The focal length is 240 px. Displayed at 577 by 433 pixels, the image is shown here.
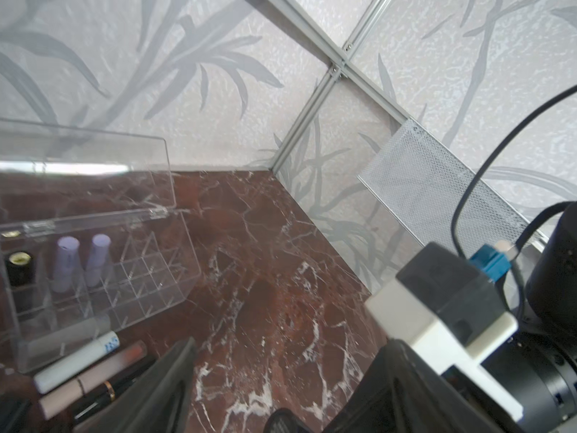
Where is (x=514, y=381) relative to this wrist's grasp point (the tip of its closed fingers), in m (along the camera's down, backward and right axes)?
(0.038, -0.042, 0.128)

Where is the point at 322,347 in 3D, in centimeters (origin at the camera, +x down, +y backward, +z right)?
(24.0, -47.8, 6.8)

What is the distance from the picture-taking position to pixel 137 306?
0.332 meters

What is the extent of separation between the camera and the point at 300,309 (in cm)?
50.8

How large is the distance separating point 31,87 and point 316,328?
0.588 m

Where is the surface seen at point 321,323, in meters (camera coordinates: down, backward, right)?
(0.214, -0.519, 0.071)

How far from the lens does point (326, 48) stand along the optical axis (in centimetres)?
62.5

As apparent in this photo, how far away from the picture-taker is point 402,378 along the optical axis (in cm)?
8.1

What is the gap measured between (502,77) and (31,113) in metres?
0.900

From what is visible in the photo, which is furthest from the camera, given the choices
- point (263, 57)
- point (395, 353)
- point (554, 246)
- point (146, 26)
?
point (263, 57)

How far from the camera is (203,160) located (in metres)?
0.662

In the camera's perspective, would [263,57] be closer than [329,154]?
Yes

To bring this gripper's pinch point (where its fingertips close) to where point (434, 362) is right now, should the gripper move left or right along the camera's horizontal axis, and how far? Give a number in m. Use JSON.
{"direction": "right", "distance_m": 0.060}

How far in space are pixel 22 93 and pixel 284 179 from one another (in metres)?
0.680

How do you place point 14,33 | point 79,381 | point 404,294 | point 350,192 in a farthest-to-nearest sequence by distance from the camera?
point 350,192 > point 14,33 > point 79,381 > point 404,294

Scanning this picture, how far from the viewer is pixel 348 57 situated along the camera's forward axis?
70.0 centimetres

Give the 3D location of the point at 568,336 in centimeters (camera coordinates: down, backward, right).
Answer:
(6.5, -13.8, 16.0)

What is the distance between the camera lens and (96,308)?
30.3 cm

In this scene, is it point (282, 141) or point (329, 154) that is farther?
point (282, 141)

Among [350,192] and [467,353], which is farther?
[350,192]

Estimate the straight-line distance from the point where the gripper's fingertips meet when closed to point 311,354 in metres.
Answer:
0.404

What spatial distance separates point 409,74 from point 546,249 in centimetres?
65.3

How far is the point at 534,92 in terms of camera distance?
1.723 feet

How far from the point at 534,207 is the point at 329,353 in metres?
0.558

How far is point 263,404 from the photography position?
1.139 feet

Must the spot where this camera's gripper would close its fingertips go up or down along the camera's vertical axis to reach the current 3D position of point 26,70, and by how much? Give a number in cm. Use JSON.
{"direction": "up", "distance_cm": 23.2}

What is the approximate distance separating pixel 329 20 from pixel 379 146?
331 mm
